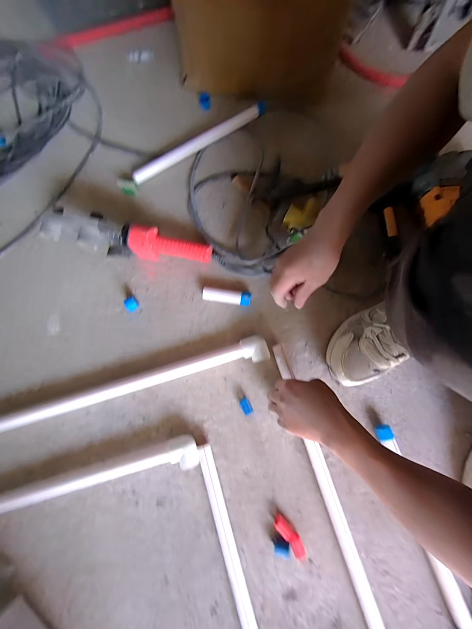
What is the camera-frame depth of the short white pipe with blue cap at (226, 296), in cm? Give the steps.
Edge pixels: (201, 294), (251, 300)
True span parallel to the image plane: about 10.7 cm
Span in the image = sqrt((251 - 201)^2 + (300 - 294)^2) = 50 px
Focal length: about 250 px
Distance = focal length * true span / span in the image = 250 * 10.7 / 50 = 53.5 cm
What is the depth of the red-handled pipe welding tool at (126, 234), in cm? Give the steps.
Edge pixels: (41, 221), (212, 258)
True span parallel to the image plane: about 36.9 cm
Span in the image = sqrt((212 - 41)^2 + (258 - 221)^2) = 175 px
Distance = focal length * true span / span in the image = 250 * 36.9 / 175 = 52.7 cm
